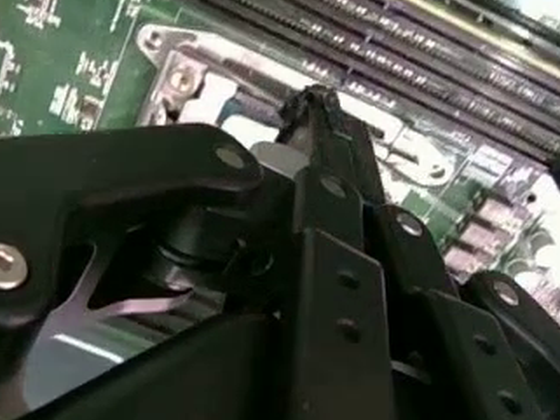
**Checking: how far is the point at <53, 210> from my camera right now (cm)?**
approx. 9 cm

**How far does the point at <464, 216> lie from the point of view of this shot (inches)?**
approx. 9 in

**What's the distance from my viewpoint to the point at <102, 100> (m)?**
approx. 0.21 m

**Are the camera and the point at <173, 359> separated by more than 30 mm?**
yes

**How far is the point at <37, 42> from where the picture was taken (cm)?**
approx. 20 cm

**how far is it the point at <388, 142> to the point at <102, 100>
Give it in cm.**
approx. 9 cm

